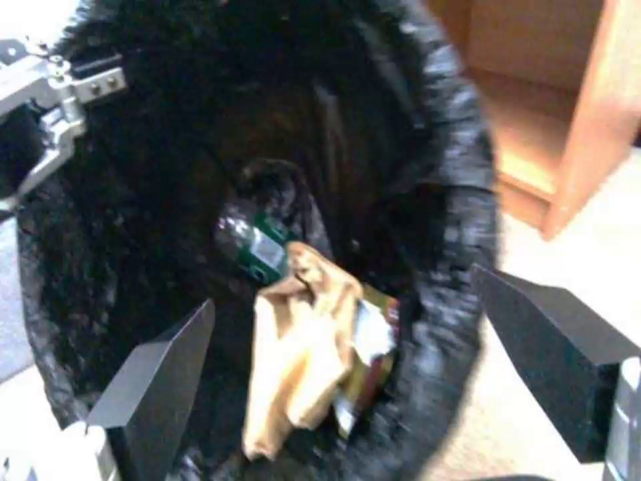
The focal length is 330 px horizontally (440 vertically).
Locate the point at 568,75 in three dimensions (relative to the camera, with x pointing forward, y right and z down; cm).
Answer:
(67.1, 51.4, -24.8)

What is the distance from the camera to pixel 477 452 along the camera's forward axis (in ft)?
1.197

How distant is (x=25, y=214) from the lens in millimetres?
207

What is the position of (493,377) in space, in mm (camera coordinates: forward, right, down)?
(415, 222, 136)

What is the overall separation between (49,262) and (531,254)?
611 mm

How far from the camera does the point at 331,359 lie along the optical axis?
0.215 metres

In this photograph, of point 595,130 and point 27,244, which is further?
point 595,130

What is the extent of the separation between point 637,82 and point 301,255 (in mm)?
601

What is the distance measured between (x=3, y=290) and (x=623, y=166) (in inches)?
42.24

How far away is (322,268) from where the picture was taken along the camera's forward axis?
272mm

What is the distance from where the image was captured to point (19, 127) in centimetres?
17.0

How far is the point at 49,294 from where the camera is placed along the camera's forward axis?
21.8cm

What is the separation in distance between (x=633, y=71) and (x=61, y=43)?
2.293ft

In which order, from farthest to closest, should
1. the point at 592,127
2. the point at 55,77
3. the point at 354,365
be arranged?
the point at 592,127 → the point at 354,365 → the point at 55,77

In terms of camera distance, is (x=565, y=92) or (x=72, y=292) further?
(x=565, y=92)

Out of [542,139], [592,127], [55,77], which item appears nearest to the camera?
[55,77]

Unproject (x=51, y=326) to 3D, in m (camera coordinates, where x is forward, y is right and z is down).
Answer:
(0.216, -0.180, 0.046)

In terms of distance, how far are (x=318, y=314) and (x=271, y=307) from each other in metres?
0.036

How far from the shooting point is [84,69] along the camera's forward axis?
0.635ft

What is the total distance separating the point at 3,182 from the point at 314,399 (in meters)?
0.195

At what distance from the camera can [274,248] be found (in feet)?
1.065

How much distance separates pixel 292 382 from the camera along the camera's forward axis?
0.702 ft
